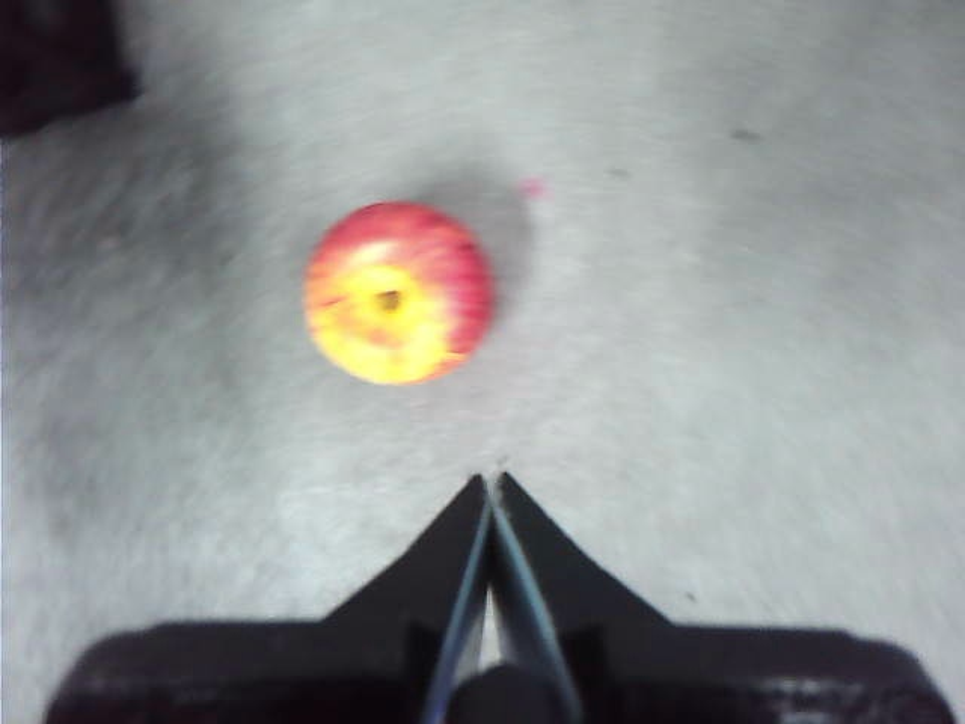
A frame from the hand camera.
To grab the apple at [398, 293], do I steer left or right?
a. left
b. right
Answer: a
How far away along the pointing direction is the apple at [398, 293] from the gripper fingertips?
a. 13.5 inches
b. 8.5 inches
c. 5.4 inches
Answer: c
